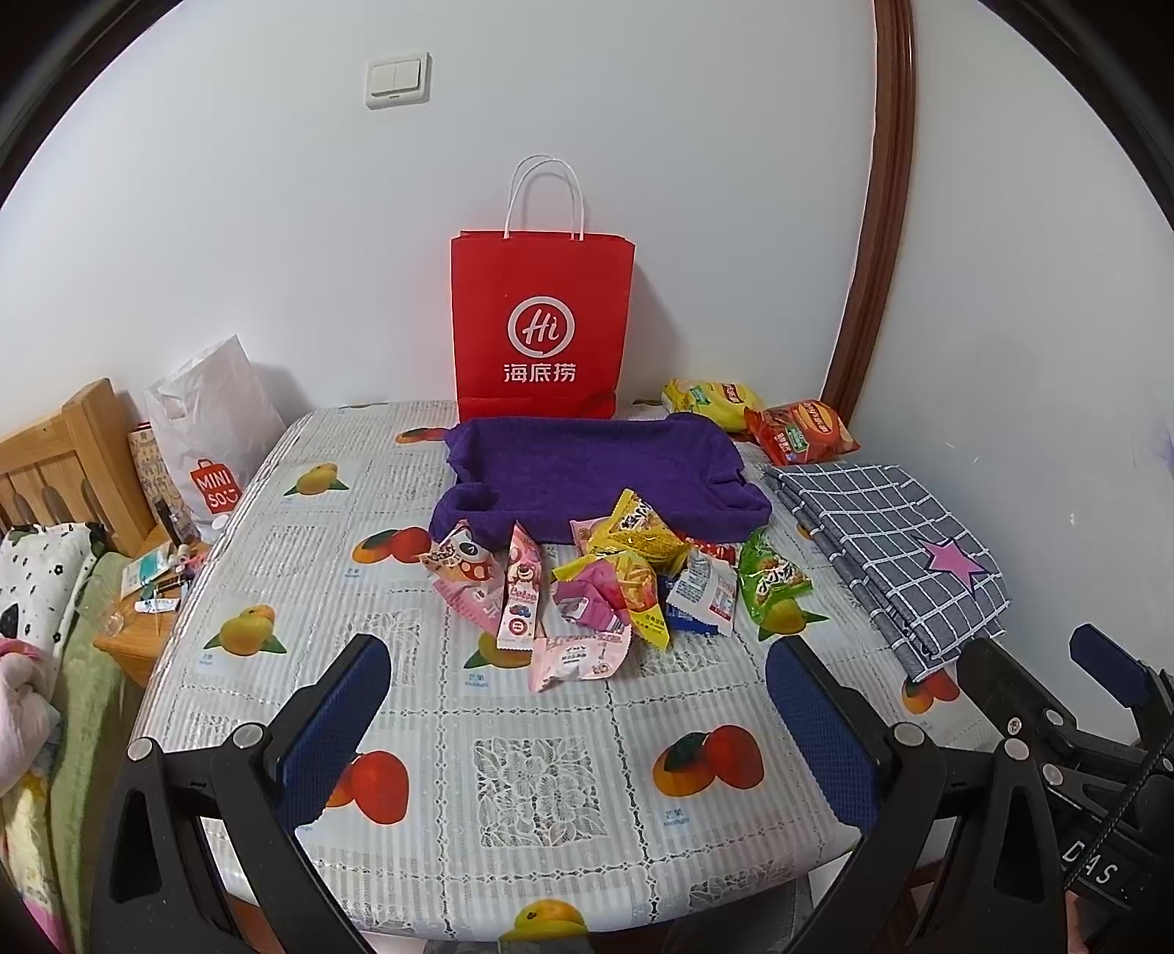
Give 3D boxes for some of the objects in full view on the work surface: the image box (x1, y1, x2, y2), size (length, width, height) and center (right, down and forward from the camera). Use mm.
- pink snack package: [529, 575, 632, 692], [73, 69, 45], [-3, 117, 316] mm
- pink snack package: [568, 560, 630, 622], [43, 17, 58], [12, 95, 342] mm
- pink snack package: [420, 520, 505, 633], [58, 45, 64], [-90, 82, 341] mm
- pink snack package: [496, 522, 542, 650], [108, 32, 25], [-53, 92, 366] mm

